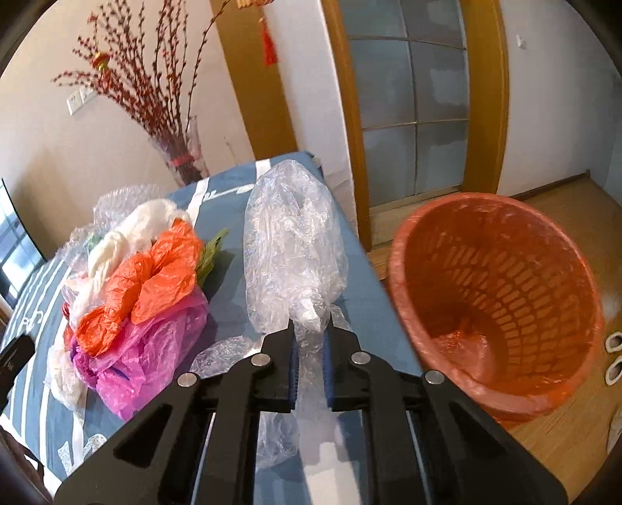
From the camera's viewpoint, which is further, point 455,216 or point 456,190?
point 456,190

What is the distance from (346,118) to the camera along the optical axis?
2.579 feet

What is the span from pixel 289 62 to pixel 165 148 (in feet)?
1.678

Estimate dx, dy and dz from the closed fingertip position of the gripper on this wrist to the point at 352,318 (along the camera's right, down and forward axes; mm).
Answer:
(31, 14, 47)

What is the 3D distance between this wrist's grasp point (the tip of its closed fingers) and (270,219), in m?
0.061

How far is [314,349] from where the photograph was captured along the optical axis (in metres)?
0.104

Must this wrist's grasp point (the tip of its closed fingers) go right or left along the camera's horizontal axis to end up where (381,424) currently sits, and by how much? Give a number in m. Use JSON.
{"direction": "right", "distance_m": 0.017}

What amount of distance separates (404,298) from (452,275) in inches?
8.79

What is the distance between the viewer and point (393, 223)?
1386 millimetres

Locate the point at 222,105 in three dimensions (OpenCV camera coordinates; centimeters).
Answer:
(-30.0, -50.6, 67.0)

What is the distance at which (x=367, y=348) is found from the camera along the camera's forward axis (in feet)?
0.511

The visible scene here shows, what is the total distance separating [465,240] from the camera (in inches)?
11.95

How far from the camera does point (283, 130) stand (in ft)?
2.526

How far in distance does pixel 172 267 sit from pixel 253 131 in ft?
2.377

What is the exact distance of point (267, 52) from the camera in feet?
0.868

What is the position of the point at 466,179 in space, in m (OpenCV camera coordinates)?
(1.111, -0.521, 1.384)

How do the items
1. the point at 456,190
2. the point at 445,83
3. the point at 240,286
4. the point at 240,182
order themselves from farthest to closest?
the point at 456,190 → the point at 445,83 → the point at 240,182 → the point at 240,286

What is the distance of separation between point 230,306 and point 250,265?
8.5cm

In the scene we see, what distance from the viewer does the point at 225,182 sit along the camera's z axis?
0.421 metres

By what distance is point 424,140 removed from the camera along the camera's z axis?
1.211 meters

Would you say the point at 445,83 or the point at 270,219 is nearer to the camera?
the point at 270,219

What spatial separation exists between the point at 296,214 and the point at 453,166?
168.7cm

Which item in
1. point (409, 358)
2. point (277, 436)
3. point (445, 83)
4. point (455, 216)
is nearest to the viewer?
point (277, 436)

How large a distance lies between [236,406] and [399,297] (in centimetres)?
16.5

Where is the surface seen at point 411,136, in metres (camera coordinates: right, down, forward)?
(0.583, -0.674, 1.183)

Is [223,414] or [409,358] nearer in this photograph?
[223,414]

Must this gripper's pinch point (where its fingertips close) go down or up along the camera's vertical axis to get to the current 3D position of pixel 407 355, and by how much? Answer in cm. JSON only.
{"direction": "down", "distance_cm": 3.4}
